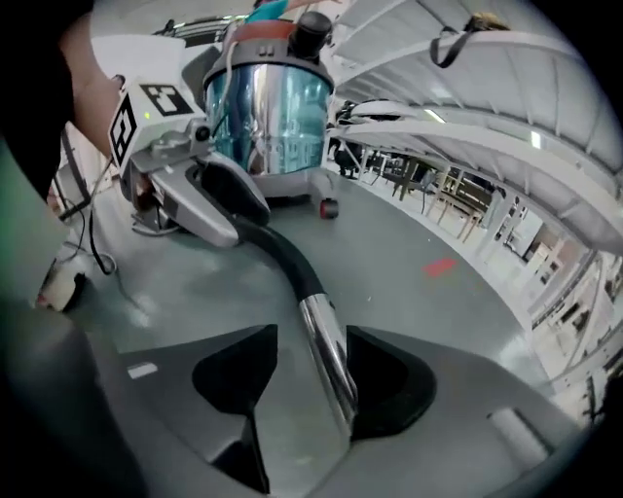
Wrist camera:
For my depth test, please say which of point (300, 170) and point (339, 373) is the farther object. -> point (300, 170)
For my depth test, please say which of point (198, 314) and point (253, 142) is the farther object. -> point (253, 142)
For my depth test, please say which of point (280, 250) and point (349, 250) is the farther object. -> point (349, 250)
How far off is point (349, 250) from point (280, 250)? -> 14.1 cm
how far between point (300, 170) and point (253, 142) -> 11.2 cm
